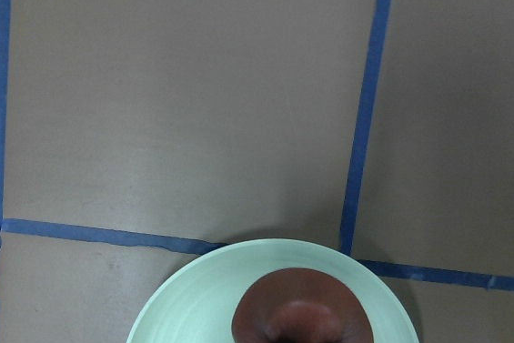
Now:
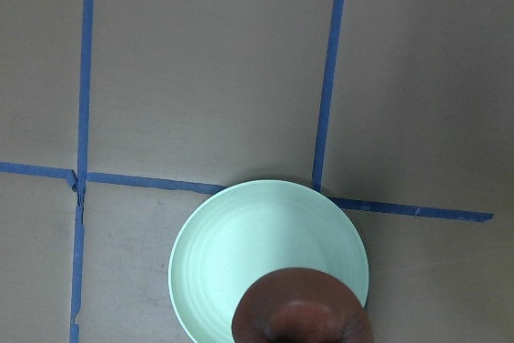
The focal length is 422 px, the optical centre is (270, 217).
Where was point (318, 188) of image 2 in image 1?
[347, 251]
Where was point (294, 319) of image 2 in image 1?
moved
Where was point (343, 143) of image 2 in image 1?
[386, 181]
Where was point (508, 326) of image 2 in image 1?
out of view
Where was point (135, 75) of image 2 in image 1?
[76, 75]
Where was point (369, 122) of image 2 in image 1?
[426, 151]
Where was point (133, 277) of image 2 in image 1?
out of view
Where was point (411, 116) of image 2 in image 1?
[487, 143]
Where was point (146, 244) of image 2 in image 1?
[92, 325]
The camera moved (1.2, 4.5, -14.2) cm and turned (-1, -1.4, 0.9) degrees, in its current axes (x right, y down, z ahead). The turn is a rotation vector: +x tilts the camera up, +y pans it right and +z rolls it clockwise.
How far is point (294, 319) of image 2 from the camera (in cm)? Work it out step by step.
In image 1: it moved, so can't triangulate
Depth by eye ≈ 15.7 cm
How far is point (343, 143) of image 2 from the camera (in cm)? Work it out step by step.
In image 1: (386, 181)
Lens distortion: small
With the camera's turn undone = (386, 181) rotated by (1, 1.4, -0.9) degrees = (397, 171)
Shift in x = 397 - 343 = 54 px
Pixels from centre = 397 - 270 = 127 px
Depth = (focal length × move right - pixels from centre × move ahead) / shift = (422 × 1.2 - 127 × (-14.2)) / 54 = (506.4 - (-1803.4)) / 54 = 2309.8 / 54 = 42.8 cm
